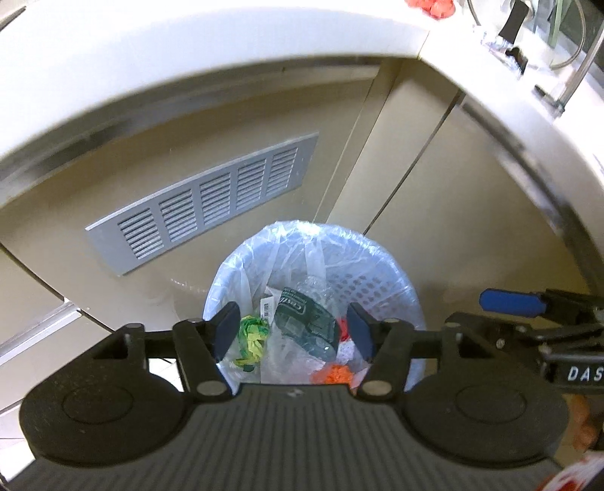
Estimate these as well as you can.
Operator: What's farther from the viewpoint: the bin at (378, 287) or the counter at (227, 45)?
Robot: The bin.
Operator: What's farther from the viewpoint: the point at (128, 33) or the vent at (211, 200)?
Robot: The vent at (211, 200).
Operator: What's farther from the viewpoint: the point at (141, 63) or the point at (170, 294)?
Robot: The point at (170, 294).
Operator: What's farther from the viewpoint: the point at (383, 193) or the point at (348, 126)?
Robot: The point at (383, 193).
